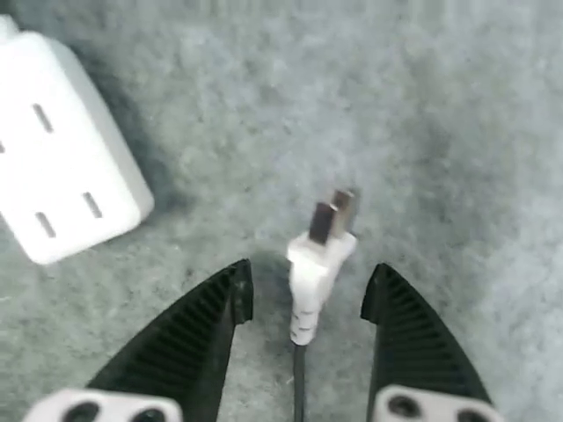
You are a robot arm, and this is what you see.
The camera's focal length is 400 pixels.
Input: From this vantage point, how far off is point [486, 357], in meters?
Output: 0.167 m
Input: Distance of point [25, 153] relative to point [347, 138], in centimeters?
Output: 9.1 cm
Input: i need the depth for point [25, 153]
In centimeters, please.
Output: 9.9 cm
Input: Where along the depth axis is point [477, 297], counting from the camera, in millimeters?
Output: 157 mm
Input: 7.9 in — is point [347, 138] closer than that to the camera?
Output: yes
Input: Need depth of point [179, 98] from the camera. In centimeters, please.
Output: 11.8 cm
